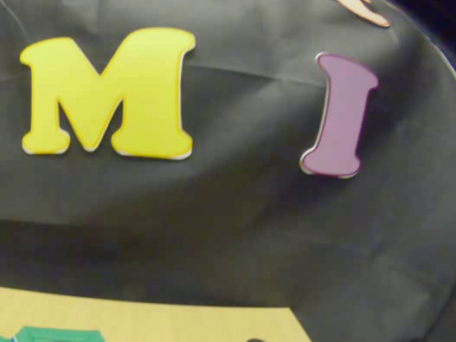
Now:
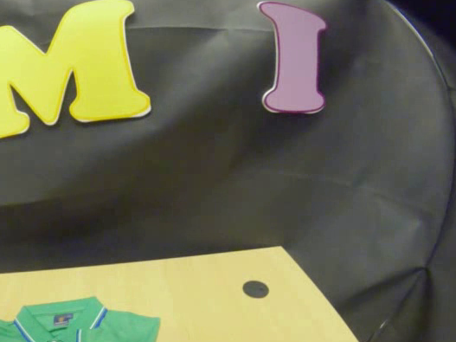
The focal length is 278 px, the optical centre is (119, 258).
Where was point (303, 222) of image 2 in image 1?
[314, 287]
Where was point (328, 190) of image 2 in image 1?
[345, 255]
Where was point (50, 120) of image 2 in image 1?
[90, 146]
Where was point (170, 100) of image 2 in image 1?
[212, 147]
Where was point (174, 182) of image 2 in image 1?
[199, 229]
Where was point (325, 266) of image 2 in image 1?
[327, 329]
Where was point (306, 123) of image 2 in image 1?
[338, 186]
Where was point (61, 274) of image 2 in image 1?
[67, 300]
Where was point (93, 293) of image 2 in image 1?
[96, 326]
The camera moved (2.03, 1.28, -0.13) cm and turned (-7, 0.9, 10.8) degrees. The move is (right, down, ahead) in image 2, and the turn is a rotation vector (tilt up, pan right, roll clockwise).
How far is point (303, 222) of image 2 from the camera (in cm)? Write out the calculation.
Same point in image 1: (314, 287)
Lens distortion: too large to triangulate
Depth by eye ≈ 53.8 cm
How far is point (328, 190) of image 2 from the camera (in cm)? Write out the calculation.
Same point in image 1: (345, 255)
Lens distortion: too large to triangulate
Depth by eye ≈ 46.7 cm
